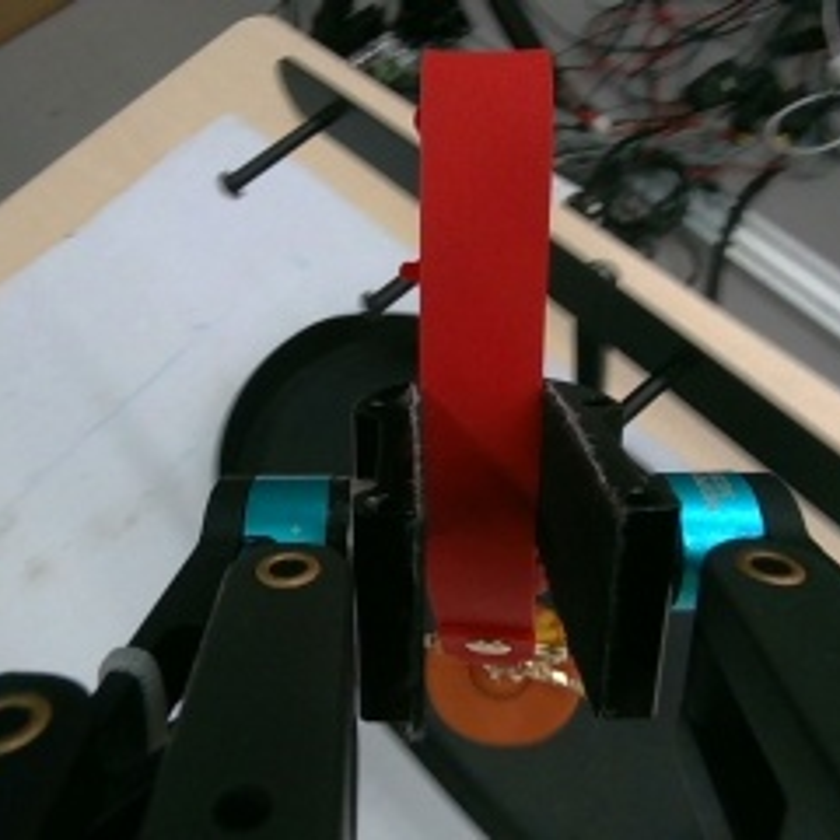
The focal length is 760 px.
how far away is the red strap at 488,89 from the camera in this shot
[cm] 9.7 centimetres
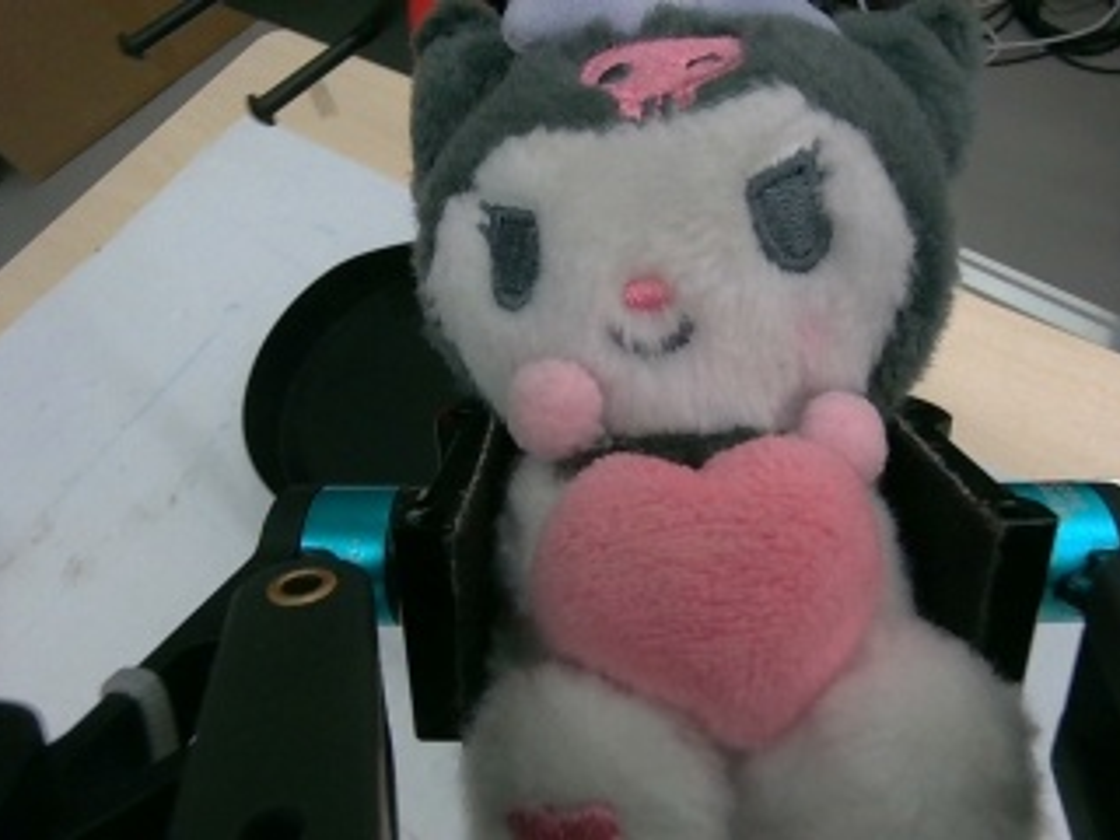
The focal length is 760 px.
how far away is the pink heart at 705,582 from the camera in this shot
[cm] 6.6 centimetres
